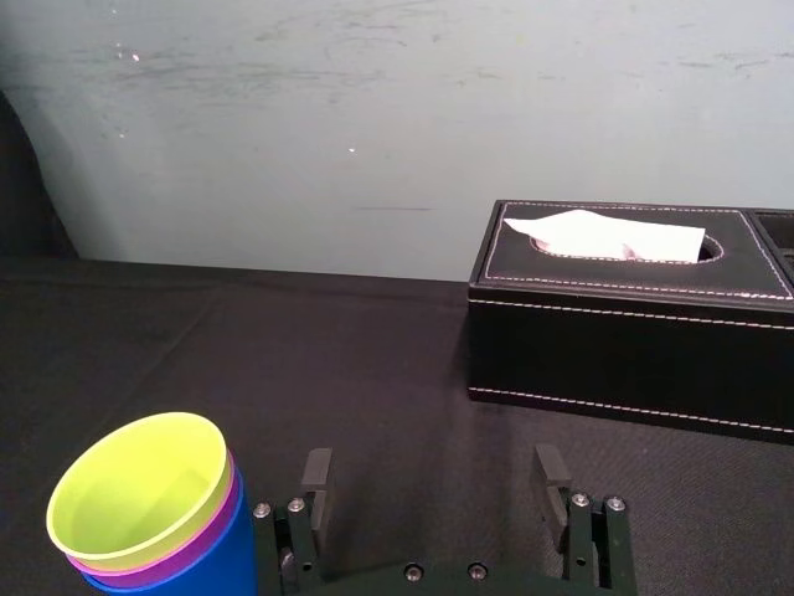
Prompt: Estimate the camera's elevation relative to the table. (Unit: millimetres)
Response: 256

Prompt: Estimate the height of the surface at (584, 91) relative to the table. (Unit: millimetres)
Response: 110

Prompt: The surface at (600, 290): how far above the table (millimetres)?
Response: 96

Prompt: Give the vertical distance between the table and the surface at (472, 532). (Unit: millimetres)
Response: 0

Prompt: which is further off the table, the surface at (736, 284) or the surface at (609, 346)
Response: surface at (736, 284)

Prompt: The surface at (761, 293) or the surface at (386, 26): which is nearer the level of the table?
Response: surface at (761, 293)

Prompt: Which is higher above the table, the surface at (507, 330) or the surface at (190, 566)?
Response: surface at (190, 566)

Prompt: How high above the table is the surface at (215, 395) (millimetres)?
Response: 0

